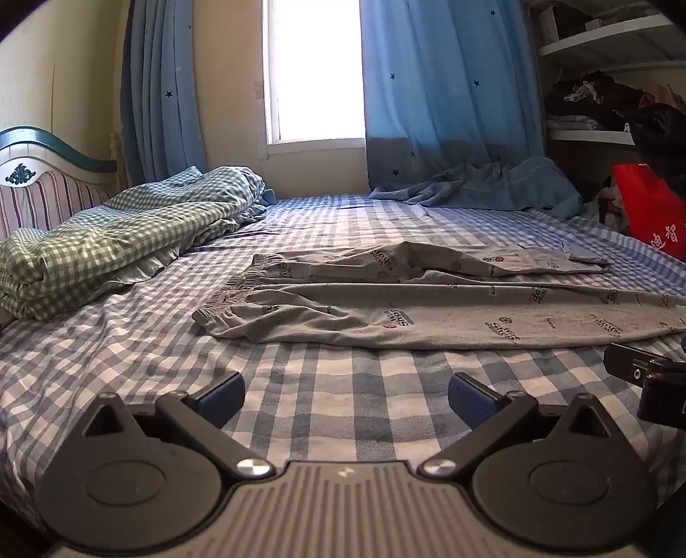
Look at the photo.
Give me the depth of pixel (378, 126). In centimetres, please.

It's roughly 138.4 cm from the lens.

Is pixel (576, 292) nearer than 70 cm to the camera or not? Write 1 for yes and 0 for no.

1

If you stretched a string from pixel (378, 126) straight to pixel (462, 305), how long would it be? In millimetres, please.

approx 1290 mm

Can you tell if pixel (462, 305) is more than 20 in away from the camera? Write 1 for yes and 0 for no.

0

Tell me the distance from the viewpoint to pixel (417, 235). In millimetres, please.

Looks like 765 mm.

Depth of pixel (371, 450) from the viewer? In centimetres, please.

That's 20.9 cm.

